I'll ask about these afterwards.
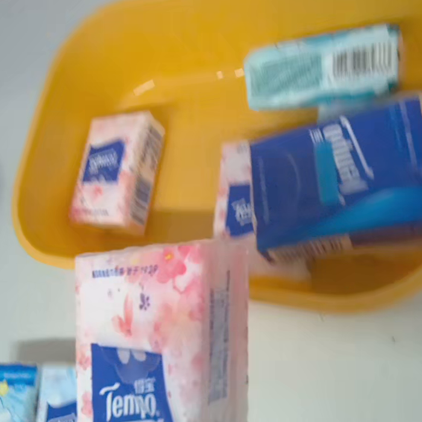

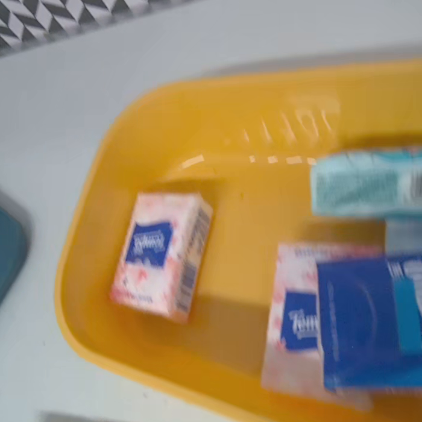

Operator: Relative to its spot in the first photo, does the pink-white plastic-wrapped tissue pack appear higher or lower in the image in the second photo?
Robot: Lower.
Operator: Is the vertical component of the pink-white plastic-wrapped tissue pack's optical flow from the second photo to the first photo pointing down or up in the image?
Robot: Up.
